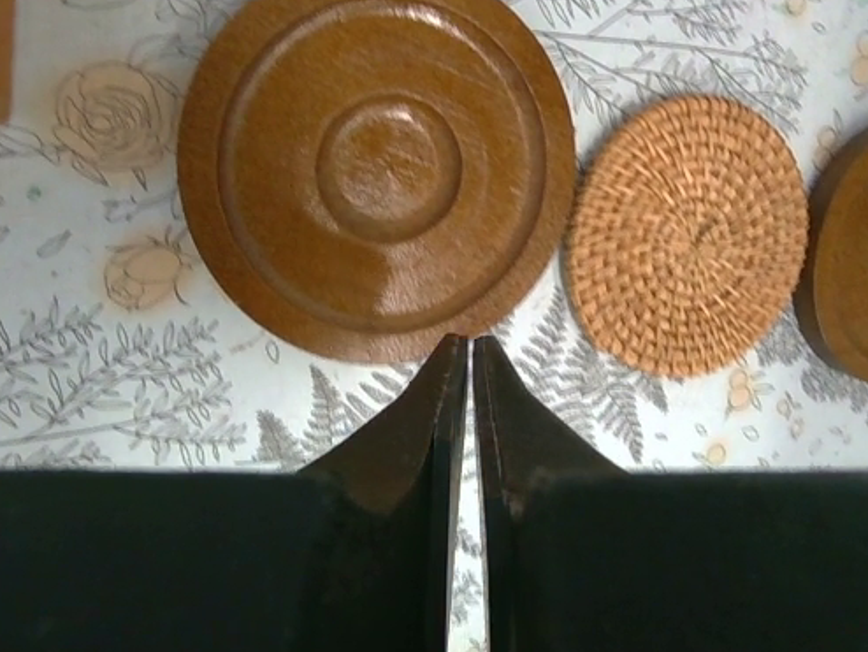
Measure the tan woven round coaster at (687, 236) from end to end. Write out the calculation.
Actual size ≈ 9.5 cm
Edge pixels: (640, 367), (738, 103)
Apparent size = √((738 − 640)² + (367 − 103)²) = 282 px
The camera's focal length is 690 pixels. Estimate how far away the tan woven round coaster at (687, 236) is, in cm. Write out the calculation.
Distance from the camera = focal length × actual size / apparent size = 690 × 9.5 / 282 = 23.2 cm
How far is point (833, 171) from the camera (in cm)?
25.3
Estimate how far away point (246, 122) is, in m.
0.17
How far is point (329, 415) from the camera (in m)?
0.20
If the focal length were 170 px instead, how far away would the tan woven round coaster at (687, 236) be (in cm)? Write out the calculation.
Distance from the camera = focal length × actual size / apparent size = 170 × 9.5 / 282 = 5.7 cm
